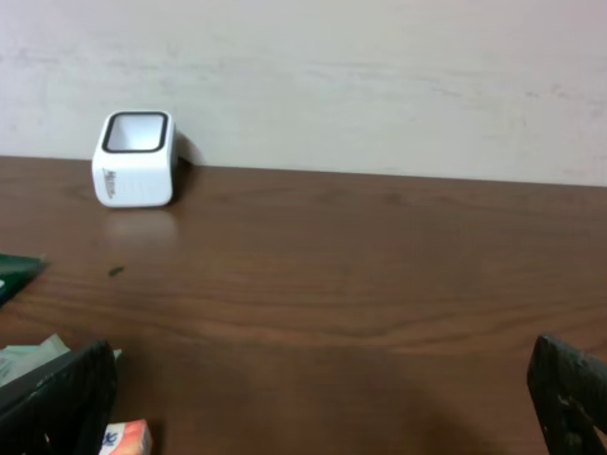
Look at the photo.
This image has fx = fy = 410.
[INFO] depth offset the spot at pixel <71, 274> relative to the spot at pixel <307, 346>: 6.9cm
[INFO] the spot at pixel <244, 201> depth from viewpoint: 53.1cm
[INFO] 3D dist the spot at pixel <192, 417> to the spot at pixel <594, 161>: 63.3cm
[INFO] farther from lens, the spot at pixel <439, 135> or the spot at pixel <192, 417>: the spot at pixel <439, 135>
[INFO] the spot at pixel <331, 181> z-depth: 59.4cm
